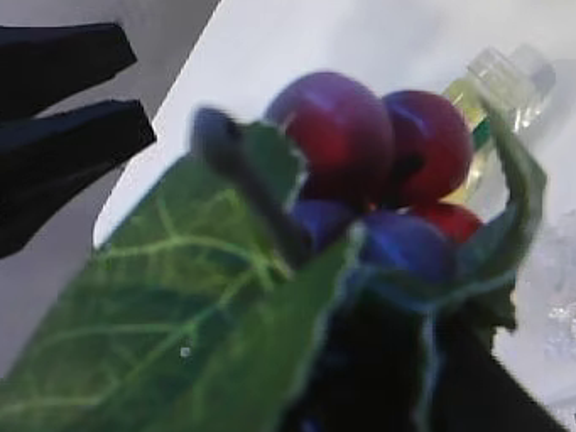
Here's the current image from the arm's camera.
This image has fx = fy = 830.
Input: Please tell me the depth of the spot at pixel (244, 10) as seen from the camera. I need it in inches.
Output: 31.0 inches
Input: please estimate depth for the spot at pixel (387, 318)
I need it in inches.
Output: 3.7 inches
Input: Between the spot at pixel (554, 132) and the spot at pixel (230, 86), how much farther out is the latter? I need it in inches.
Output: 10.4 inches
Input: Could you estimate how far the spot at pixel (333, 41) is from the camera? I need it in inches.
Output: 26.7 inches
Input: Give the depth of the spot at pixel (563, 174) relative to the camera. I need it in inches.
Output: 19.2 inches
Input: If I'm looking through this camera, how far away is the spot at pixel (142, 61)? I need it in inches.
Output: 49.3 inches
